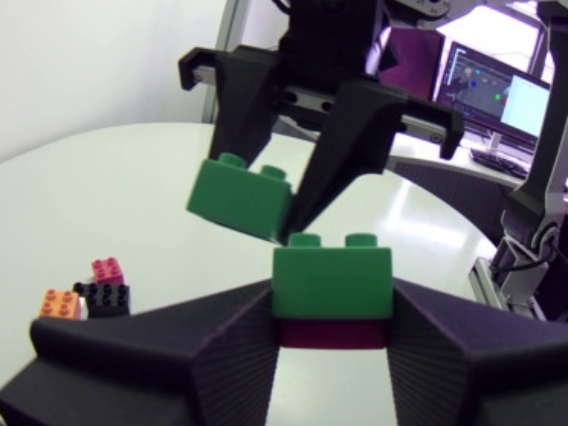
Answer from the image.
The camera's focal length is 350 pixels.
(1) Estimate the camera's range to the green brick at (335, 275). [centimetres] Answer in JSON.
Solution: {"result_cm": 9.1}
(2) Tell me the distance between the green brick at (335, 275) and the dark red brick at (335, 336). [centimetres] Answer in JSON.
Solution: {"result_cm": 1.9}
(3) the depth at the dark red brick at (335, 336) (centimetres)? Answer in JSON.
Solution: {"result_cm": 9.4}
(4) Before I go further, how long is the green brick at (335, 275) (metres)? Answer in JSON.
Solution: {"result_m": 0.032}
